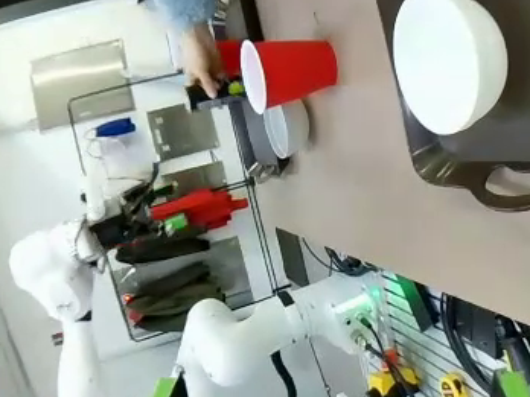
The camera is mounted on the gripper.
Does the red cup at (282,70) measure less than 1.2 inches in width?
no
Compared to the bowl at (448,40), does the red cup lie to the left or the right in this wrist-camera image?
left
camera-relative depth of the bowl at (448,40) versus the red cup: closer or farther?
closer
